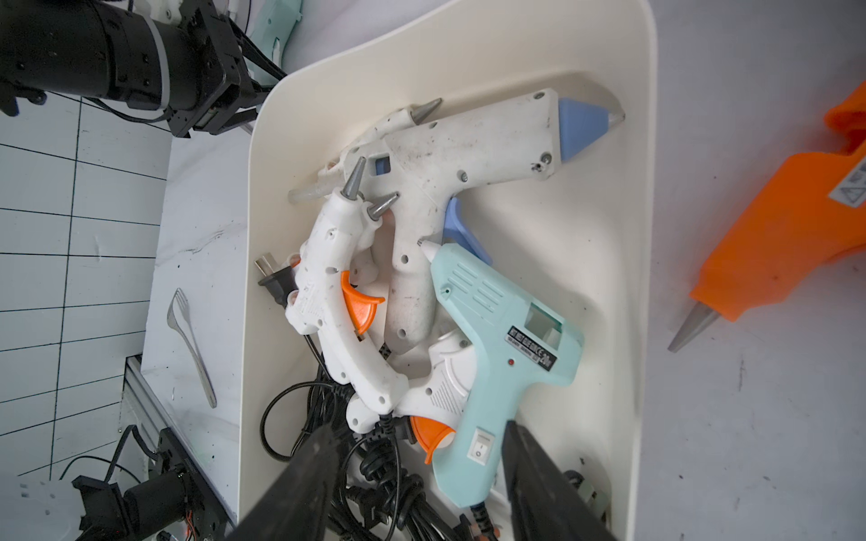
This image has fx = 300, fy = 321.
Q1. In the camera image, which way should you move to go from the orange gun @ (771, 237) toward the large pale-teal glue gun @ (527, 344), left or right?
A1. left

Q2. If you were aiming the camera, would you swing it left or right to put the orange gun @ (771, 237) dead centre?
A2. right

